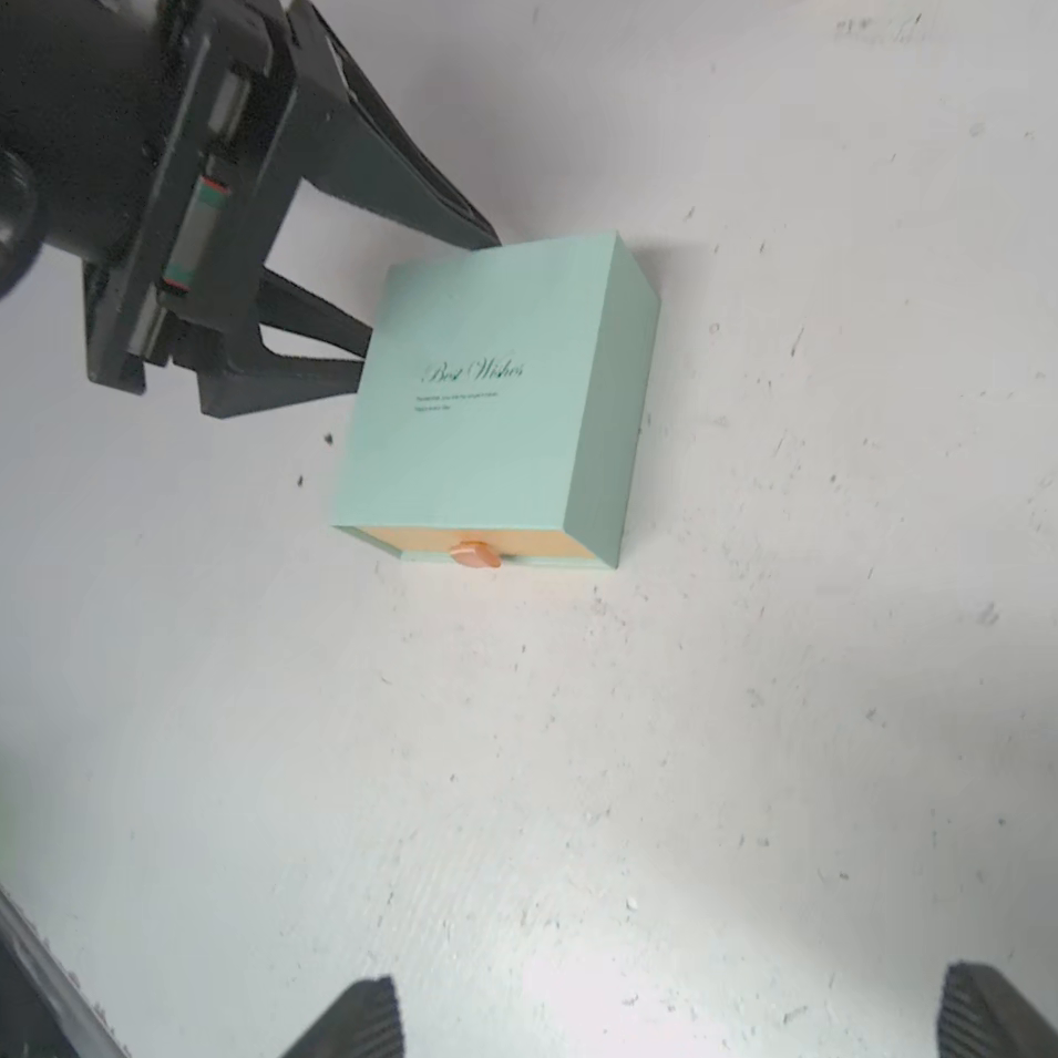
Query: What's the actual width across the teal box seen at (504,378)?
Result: 9.8 cm
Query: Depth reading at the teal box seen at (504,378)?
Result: 23.2 cm
